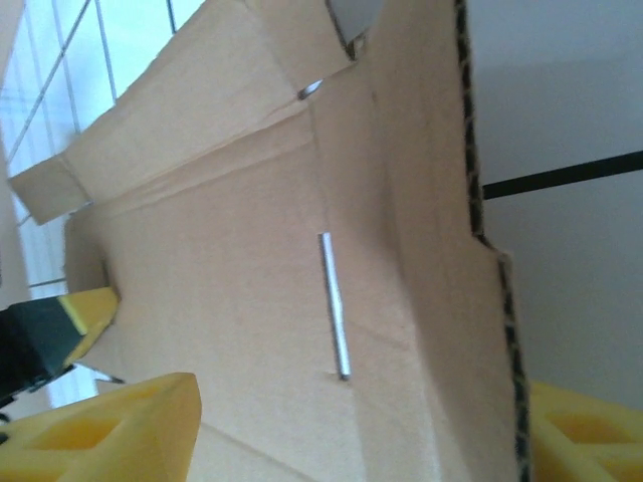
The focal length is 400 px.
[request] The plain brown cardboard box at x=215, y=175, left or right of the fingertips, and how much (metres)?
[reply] 0.056 meters to the left
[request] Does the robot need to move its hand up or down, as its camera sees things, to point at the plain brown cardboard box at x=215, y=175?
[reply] Up
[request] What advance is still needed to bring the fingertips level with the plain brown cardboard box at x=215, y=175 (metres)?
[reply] 0.128 meters
